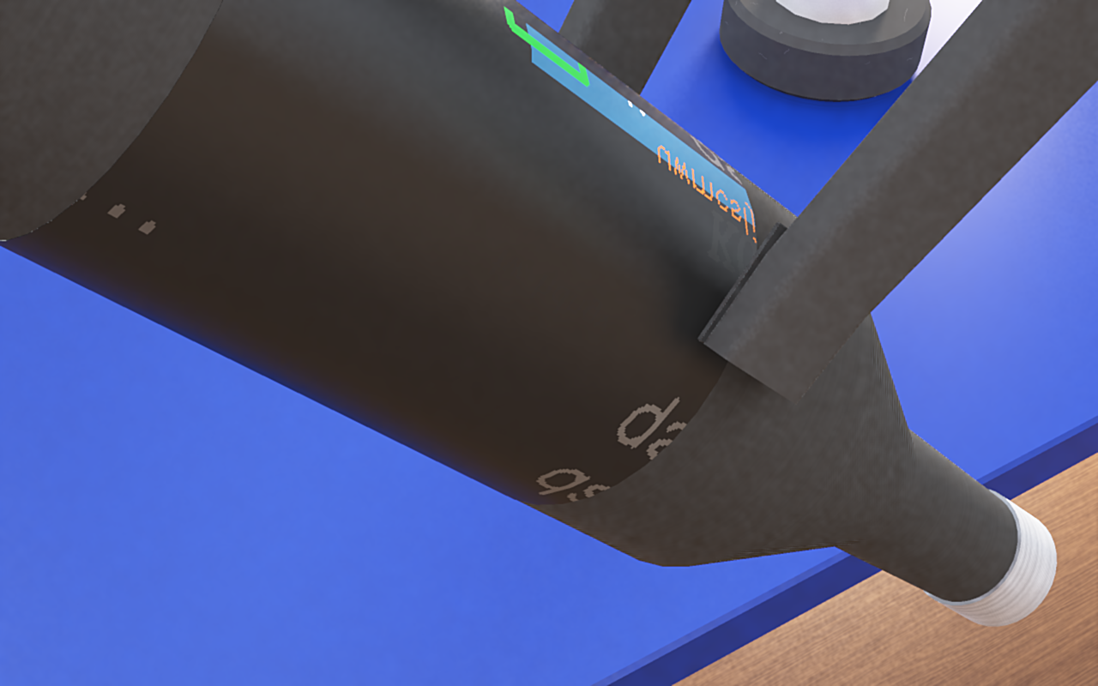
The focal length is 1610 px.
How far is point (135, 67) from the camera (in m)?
0.206
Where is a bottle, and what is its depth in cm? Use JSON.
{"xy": [474, 272], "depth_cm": 24.4}
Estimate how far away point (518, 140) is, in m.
0.244
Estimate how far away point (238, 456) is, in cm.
63.7
